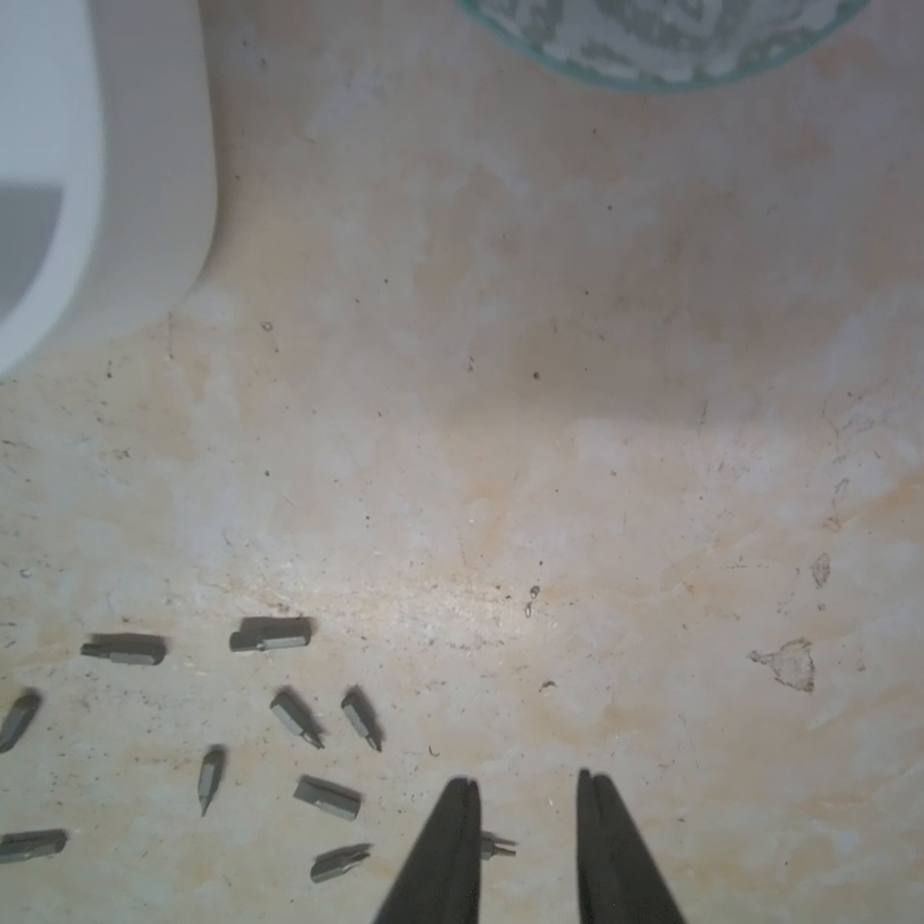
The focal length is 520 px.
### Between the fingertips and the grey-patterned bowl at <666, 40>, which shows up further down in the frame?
The fingertips are further down in the frame.

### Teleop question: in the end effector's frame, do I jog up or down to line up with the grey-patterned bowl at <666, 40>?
Move up.

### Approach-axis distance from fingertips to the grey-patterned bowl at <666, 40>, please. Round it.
Looks like 4 in.

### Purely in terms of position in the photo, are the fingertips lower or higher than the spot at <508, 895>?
The fingertips are higher in the photo.

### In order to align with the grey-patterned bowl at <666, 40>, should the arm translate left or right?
Pretty sure it's right.

